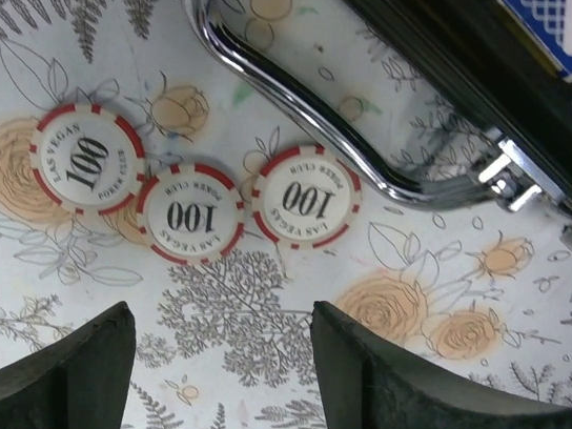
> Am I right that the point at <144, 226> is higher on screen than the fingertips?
Yes
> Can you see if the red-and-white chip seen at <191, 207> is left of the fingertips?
Yes
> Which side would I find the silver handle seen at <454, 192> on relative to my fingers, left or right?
Right
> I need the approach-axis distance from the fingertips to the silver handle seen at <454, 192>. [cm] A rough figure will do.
3 cm
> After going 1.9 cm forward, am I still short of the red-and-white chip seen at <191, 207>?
Yes
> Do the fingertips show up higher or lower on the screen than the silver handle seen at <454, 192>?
Lower
